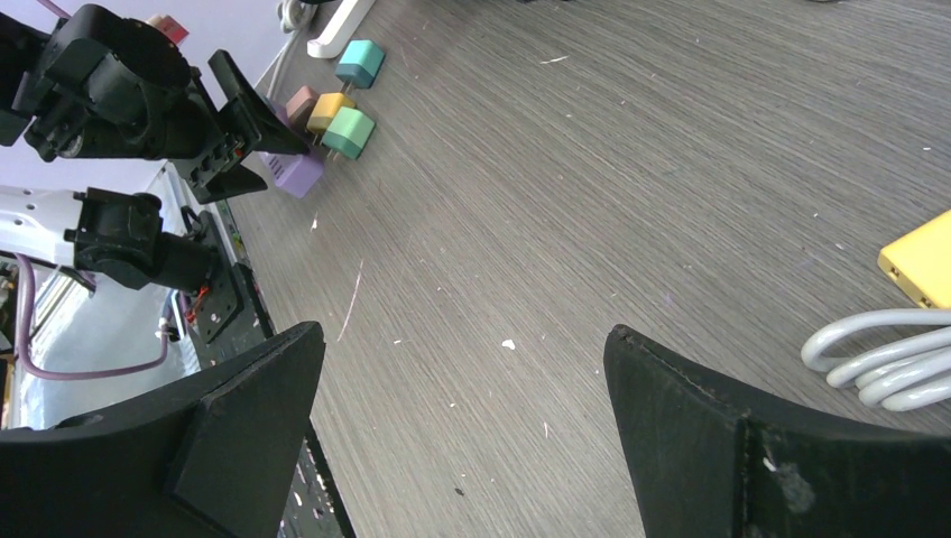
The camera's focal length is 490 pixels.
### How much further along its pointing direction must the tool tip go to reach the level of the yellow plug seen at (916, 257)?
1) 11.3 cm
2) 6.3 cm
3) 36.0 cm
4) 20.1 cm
2

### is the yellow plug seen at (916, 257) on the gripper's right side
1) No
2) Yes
2

